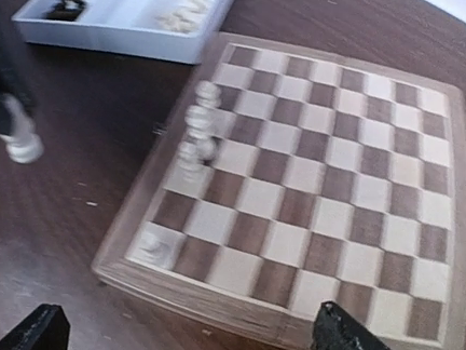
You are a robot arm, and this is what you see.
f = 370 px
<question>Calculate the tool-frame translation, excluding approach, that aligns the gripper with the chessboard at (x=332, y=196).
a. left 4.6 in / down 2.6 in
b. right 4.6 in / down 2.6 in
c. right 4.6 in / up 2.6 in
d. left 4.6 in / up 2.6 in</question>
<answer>b.</answer>
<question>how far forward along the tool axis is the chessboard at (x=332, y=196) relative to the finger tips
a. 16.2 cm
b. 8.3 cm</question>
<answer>a.</answer>
